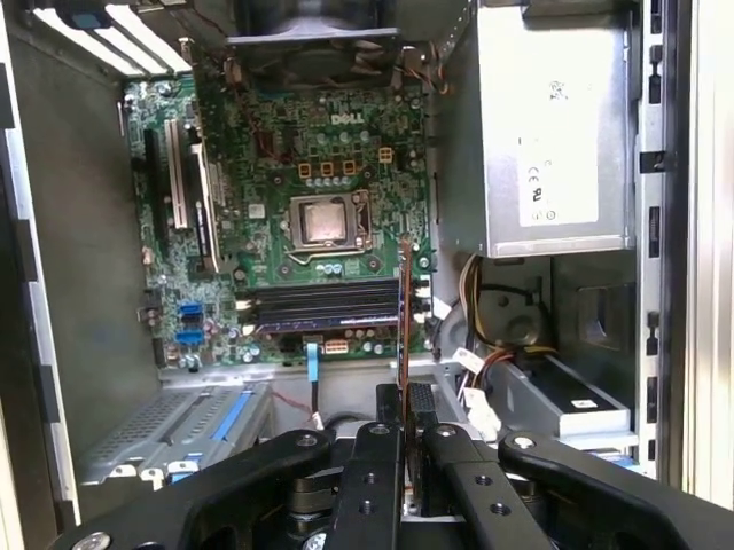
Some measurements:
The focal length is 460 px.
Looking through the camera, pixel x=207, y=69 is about 325 millimeters away.
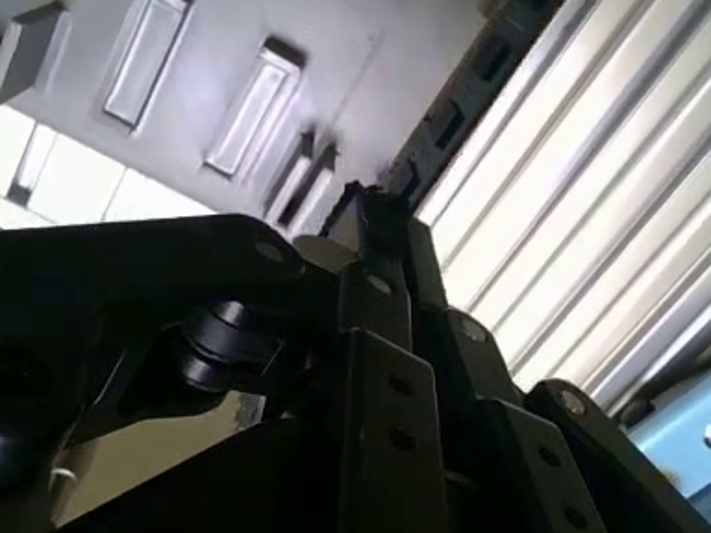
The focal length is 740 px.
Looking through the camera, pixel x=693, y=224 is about 322 millimeters away.
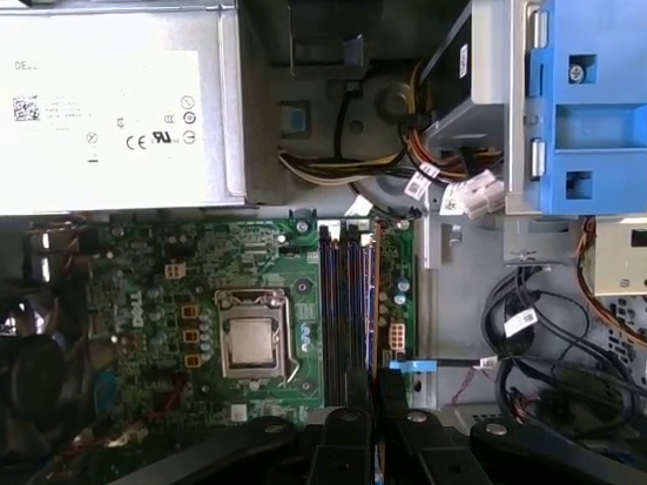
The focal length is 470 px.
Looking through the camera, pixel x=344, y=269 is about 329 millimeters away.
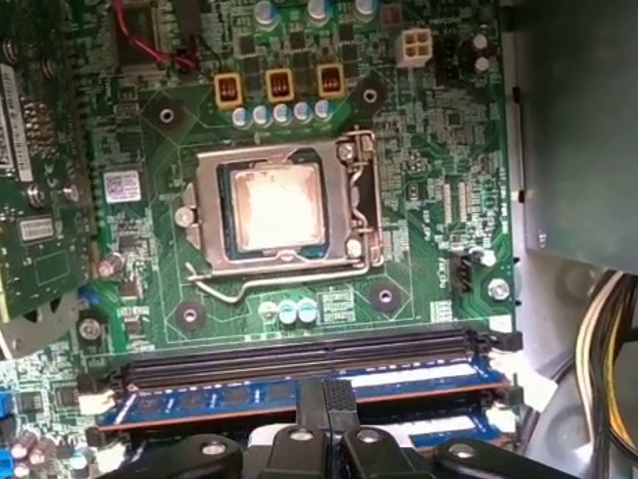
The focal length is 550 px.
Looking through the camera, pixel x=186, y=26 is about 194 millimeters away.
